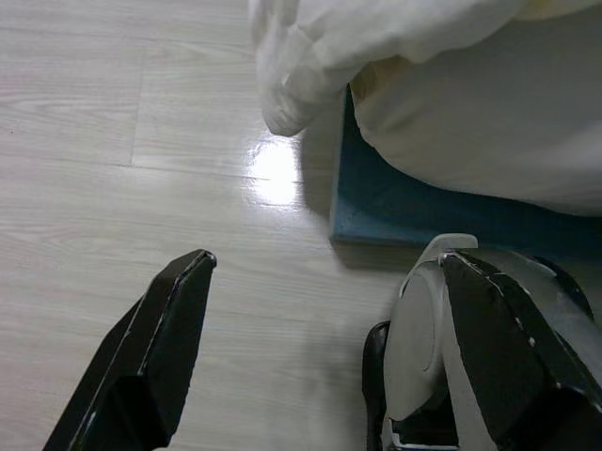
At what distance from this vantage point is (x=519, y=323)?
74 mm

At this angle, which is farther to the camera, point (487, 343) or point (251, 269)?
point (251, 269)

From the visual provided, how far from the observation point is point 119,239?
559 millimetres

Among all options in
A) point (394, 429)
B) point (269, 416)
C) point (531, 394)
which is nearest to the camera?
point (531, 394)

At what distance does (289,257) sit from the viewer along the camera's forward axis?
0.56 m

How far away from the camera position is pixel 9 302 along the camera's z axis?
1.815ft

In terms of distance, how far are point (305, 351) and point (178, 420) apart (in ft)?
1.60

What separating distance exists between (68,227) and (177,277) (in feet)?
1.88

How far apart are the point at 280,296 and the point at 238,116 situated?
0.28 metres

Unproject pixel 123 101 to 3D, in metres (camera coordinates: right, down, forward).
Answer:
(-0.276, -0.186, 0.581)

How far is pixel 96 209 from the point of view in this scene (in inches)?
22.21

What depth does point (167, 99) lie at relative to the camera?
0.58 m

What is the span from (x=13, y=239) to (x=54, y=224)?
0.208 ft

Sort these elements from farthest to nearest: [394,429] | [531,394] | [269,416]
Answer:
1. [269,416]
2. [394,429]
3. [531,394]

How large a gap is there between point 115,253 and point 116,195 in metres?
0.09

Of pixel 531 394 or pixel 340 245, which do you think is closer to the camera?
pixel 531 394

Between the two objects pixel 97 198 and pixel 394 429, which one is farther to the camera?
pixel 97 198

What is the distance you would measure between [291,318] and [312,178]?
0.678 feet

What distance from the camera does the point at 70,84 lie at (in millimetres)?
586

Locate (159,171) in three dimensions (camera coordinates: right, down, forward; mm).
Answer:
(-216, -78, 569)

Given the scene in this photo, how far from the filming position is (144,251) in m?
0.56

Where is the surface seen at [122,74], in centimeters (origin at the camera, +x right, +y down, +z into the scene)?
(-28.0, -23.0, 58.6)

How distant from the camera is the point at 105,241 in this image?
0.56m
